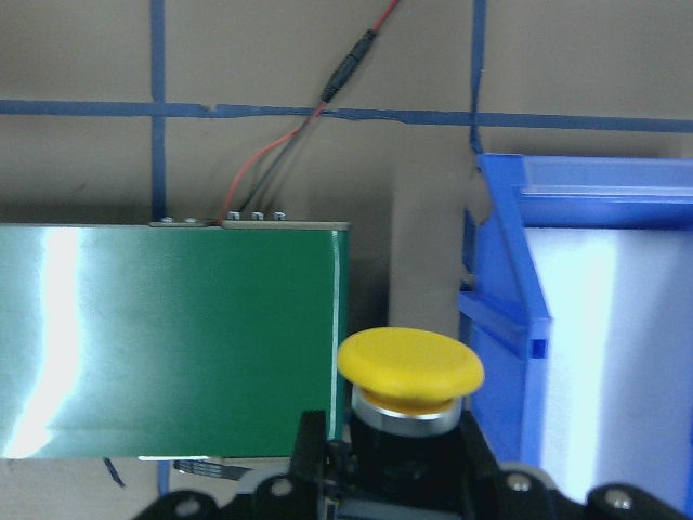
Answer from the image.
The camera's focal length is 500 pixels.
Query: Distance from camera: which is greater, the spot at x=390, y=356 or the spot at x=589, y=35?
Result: The spot at x=589, y=35.
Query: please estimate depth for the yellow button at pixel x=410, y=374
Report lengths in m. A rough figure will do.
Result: 0.13 m.
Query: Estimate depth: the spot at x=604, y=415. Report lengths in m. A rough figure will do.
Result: 0.39 m.
